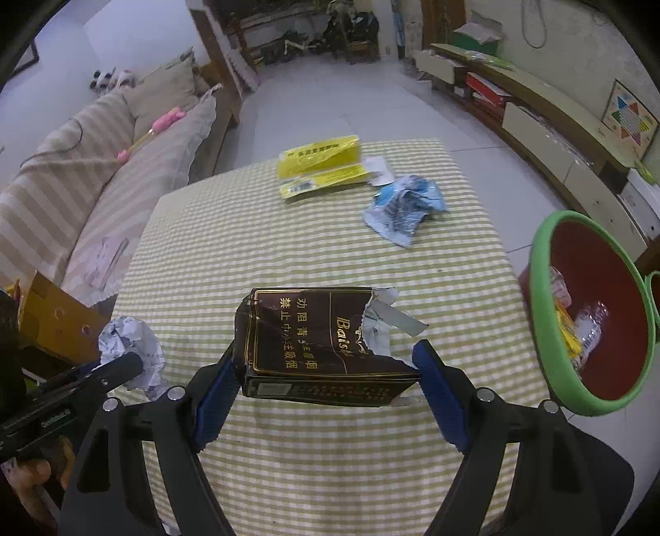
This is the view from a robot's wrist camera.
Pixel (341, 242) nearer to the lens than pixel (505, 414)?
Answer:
no
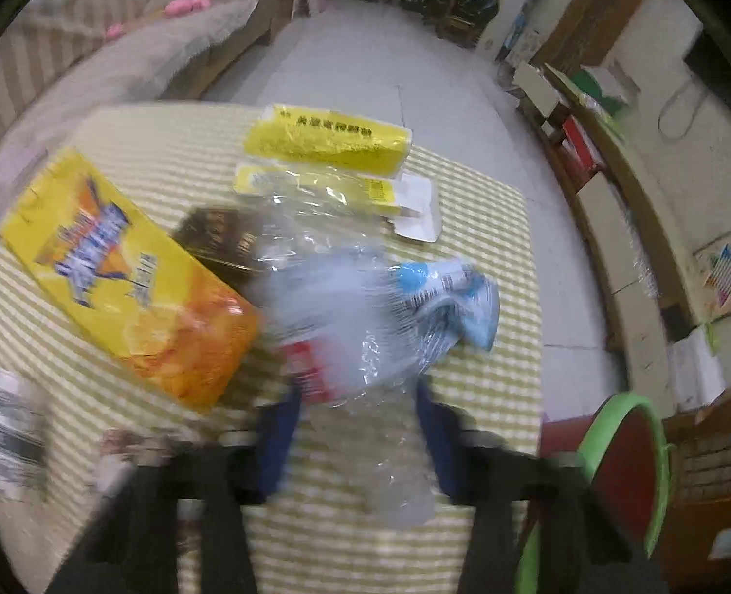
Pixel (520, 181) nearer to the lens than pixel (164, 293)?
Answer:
no
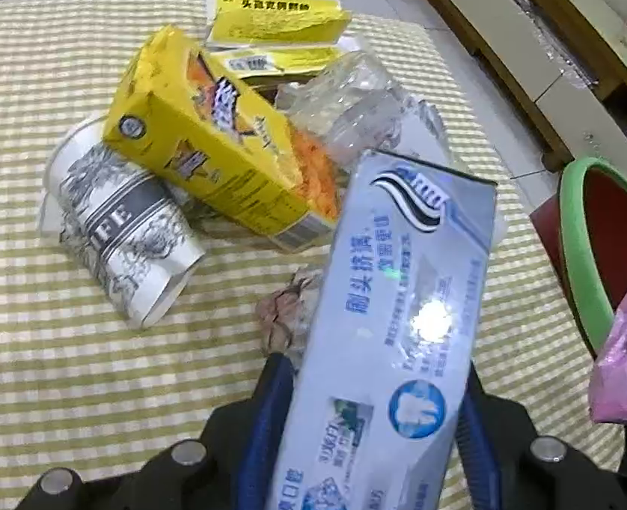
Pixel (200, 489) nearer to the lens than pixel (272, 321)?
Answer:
yes
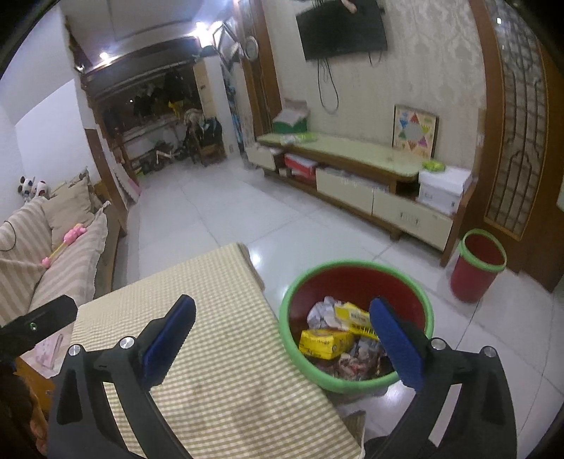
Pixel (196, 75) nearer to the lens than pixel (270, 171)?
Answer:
no
